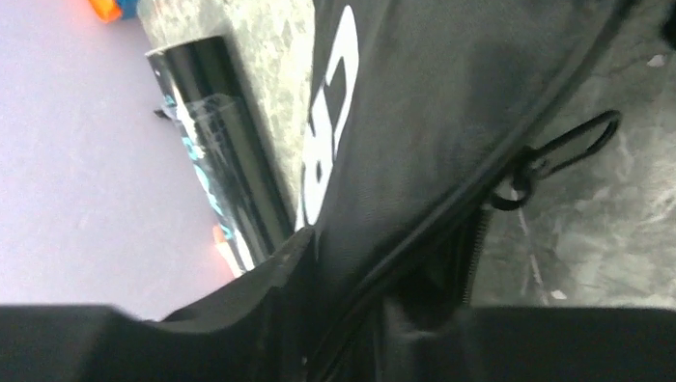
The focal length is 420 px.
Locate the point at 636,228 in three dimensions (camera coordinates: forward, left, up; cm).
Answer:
(16.0, -11.9, -1.5)

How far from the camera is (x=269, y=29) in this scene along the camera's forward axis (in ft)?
1.035

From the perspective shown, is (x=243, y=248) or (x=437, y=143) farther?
(x=243, y=248)

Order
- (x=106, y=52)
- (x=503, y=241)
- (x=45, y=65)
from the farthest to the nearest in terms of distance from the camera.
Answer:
1. (x=106, y=52)
2. (x=45, y=65)
3. (x=503, y=241)

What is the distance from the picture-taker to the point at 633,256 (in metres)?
0.167

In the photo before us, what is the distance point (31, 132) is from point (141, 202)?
6.27 inches

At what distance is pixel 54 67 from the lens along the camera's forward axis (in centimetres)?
56.9

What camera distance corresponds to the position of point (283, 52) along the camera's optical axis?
31.5 cm

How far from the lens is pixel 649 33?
0.130m

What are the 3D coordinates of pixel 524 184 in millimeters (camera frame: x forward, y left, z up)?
(194, -89, 3)

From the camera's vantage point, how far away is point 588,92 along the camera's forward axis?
0.502 feet

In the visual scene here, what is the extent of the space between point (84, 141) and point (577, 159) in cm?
61.5

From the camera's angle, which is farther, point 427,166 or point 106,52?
point 106,52

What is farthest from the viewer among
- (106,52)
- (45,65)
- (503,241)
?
(106,52)

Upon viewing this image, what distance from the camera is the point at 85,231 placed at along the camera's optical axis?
588mm

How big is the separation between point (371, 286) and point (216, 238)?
600mm

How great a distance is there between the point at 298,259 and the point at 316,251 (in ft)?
0.062

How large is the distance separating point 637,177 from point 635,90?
3.4 centimetres

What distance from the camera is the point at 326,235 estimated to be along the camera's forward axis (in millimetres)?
127

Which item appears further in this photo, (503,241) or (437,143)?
(503,241)

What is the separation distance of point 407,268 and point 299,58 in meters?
0.236

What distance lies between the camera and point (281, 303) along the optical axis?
0.084 metres

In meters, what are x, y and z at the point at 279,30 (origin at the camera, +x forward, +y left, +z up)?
(0.306, 0.043, 0.118)
